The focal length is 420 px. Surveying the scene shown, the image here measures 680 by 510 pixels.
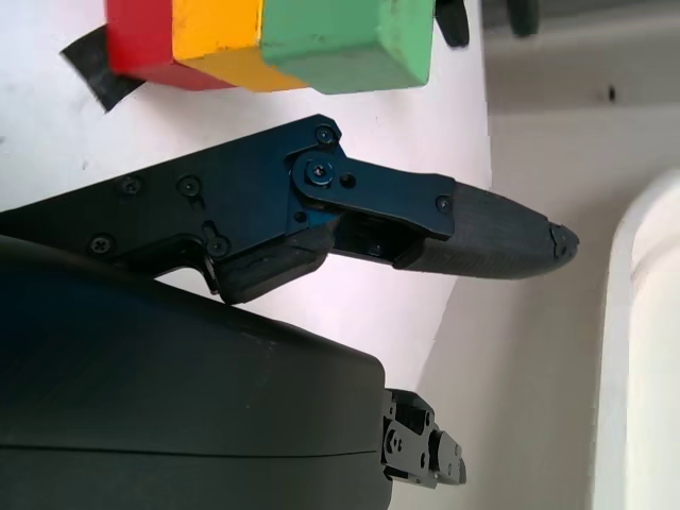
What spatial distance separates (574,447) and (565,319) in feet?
0.831

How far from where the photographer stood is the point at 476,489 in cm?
63.0

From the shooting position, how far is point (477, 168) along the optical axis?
0.869m

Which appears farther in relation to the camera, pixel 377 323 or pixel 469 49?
pixel 469 49

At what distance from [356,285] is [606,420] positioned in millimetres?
441

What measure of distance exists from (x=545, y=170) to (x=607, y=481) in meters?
0.711

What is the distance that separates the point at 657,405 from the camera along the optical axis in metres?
0.779

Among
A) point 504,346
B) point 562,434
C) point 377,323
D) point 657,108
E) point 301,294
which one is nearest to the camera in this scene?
point 301,294

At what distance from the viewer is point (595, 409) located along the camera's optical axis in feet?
2.026

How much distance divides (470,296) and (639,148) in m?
0.572

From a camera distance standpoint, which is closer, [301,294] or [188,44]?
[188,44]

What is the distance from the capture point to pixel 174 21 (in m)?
0.173

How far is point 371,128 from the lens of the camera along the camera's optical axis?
443mm

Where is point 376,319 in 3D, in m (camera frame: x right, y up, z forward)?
(0.035, -0.080, 0.532)

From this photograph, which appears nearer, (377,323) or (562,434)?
(377,323)

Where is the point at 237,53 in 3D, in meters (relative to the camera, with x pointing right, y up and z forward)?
(-0.043, 0.079, 0.162)

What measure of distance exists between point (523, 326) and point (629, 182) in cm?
47.7

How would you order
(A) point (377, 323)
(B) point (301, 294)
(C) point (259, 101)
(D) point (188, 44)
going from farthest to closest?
(A) point (377, 323), (B) point (301, 294), (C) point (259, 101), (D) point (188, 44)

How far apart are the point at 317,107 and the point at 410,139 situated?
0.218 meters

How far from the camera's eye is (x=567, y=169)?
101.8cm

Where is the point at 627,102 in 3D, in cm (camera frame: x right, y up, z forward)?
(67.2, 37.1, 99.8)

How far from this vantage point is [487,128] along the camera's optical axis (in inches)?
35.14

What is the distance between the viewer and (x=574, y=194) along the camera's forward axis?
3.265 ft
